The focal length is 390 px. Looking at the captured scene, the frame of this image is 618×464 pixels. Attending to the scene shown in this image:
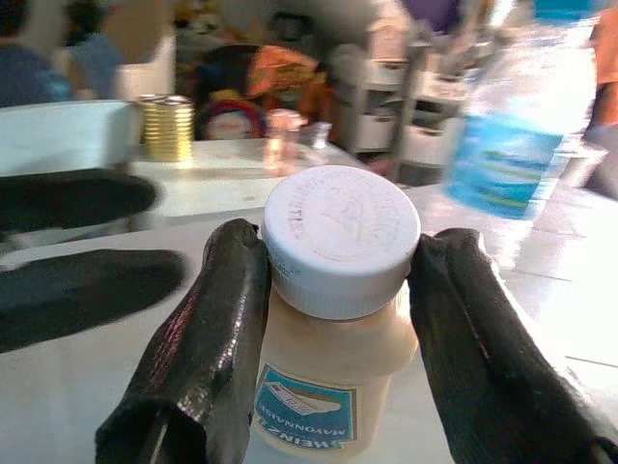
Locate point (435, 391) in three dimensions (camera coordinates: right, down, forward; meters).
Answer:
(0.026, 0.034, 0.081)

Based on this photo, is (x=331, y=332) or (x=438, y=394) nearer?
(x=438, y=394)

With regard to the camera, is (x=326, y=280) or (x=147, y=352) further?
(x=326, y=280)

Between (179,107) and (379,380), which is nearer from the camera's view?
(379,380)

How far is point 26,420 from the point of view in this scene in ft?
0.578

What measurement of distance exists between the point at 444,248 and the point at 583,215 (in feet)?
1.818

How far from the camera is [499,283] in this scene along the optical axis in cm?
7.1

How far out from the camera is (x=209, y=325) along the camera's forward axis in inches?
2.44

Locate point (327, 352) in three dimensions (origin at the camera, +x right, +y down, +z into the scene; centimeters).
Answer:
(0.5, 3.5, 11.0)

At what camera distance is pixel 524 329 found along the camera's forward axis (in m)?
0.062

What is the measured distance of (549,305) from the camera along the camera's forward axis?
323 millimetres

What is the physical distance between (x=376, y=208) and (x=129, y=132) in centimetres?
106.6

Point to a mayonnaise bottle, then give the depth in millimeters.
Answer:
[331,320], 99 millimeters

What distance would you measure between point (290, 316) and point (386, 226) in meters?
0.037

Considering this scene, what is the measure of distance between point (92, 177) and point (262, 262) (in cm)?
12.8

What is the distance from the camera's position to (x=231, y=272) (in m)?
0.076

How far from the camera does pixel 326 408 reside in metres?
0.125

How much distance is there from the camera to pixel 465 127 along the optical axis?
0.229 m
